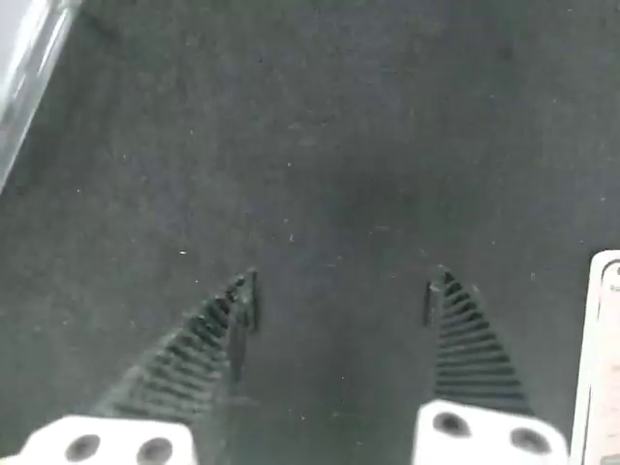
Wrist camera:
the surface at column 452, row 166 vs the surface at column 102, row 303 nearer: surface at column 102, row 303
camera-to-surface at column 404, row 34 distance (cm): 20.0
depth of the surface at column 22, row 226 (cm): 17.2
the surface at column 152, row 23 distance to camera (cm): 17.6
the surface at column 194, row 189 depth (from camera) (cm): 18.5
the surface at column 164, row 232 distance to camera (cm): 18.4
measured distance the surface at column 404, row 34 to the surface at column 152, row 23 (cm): 10.9
